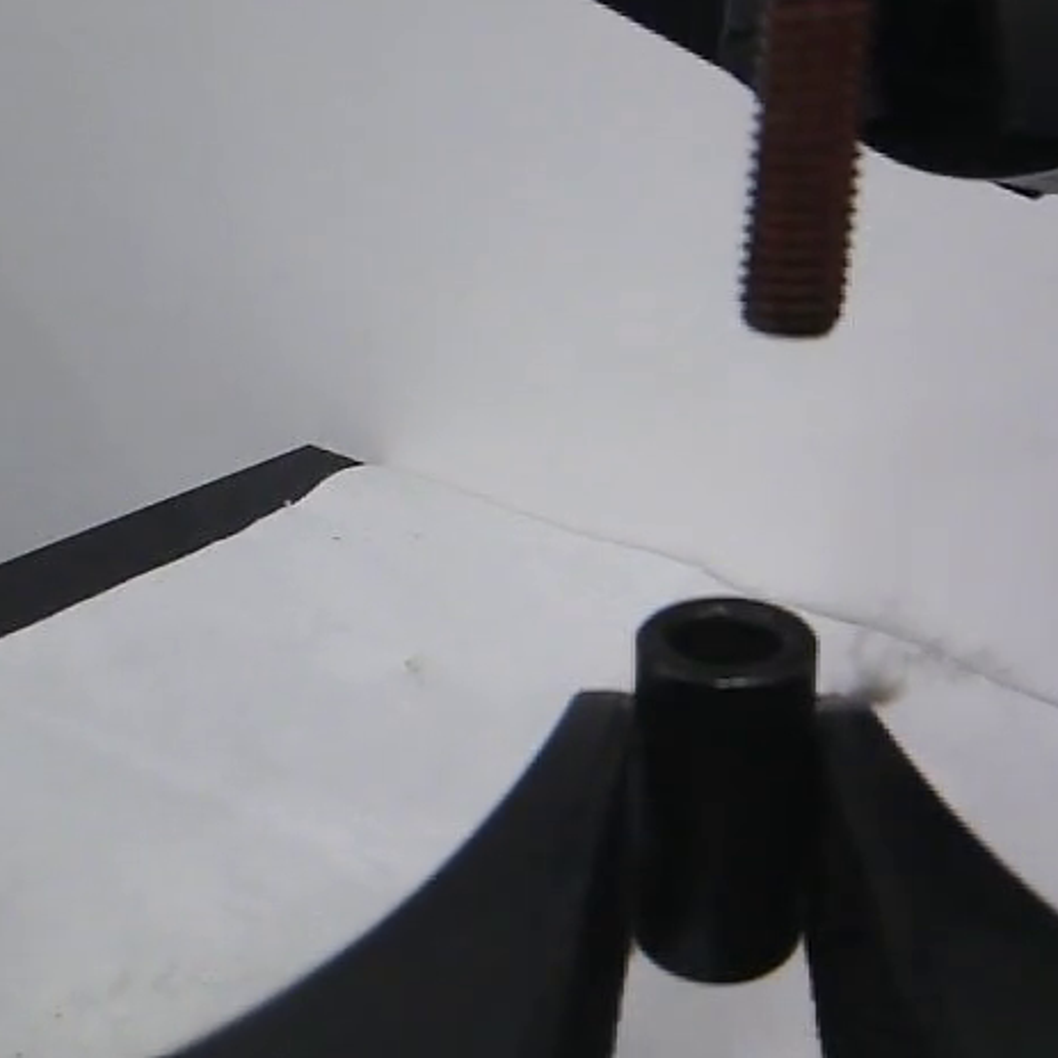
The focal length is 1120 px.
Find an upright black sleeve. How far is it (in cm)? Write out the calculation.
Pixel: (727, 810)
Endpoints: (726, 599), (730, 983)
Size in pixels = √((730 − 726)² + (983 − 599)²) = 384 px
True size ≈ 3.6 cm
Depth = focal length × true size ÷ size in pixels = 1120 × 3.6 ÷ 384 = 10.5 cm
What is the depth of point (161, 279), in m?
0.874
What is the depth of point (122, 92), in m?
0.809
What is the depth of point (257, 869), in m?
0.503
